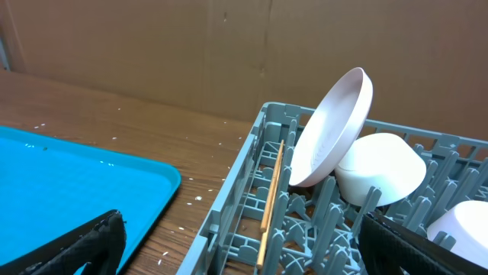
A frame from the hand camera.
Question: How close are the fingertips to the white bowl at x=382, y=164, distance-wise, in centimetres?
Answer: 27.8

Question: How close are the fingertips to the teal tray at x=69, y=180, distance-wise, in centimetres?
Answer: 38.5

